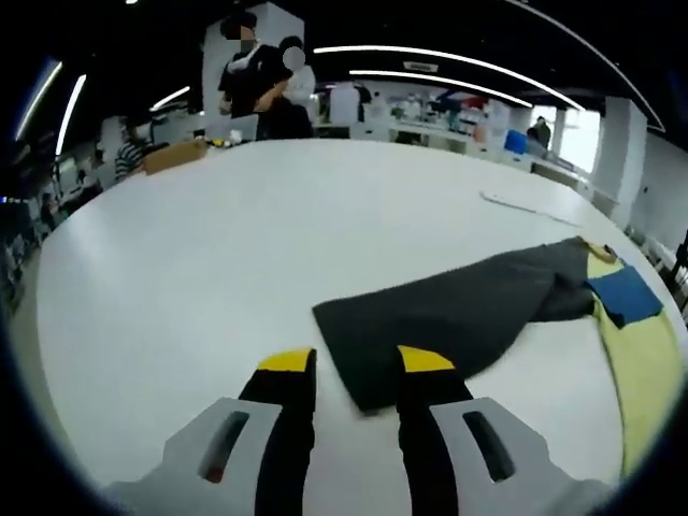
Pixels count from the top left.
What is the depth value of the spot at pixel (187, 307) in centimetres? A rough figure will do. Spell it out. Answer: Sixteen centimetres
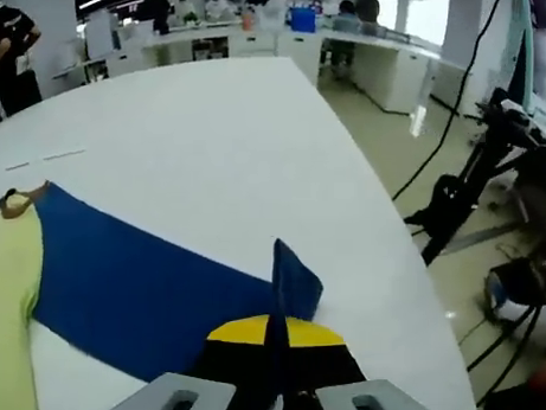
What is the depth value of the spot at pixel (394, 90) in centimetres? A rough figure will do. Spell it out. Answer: Two hundred twenty centimetres
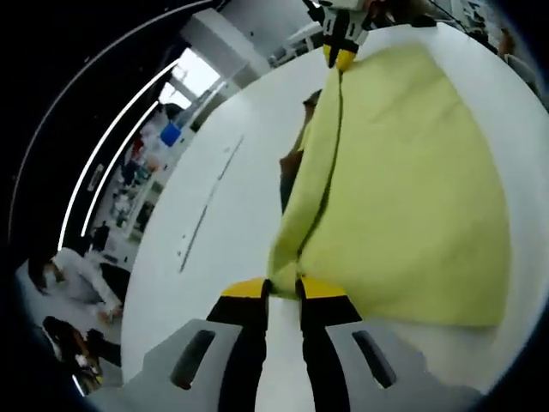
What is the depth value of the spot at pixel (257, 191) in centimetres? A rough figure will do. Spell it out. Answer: Twenty-two centimetres
